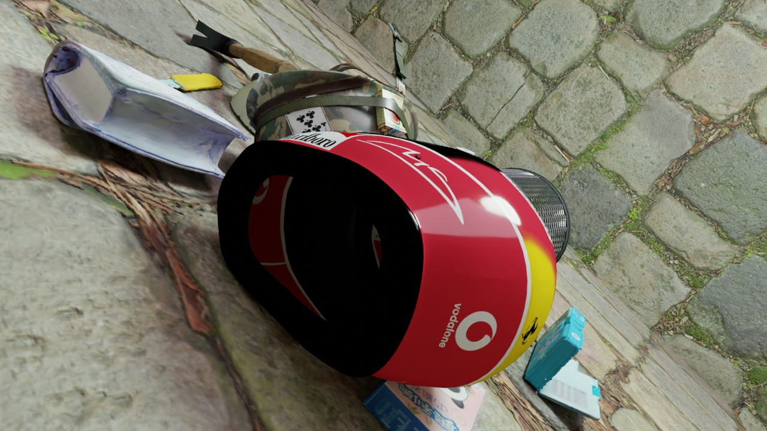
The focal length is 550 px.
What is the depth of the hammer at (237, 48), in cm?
84.9
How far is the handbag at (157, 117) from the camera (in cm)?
53.3
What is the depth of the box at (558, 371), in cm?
86.2
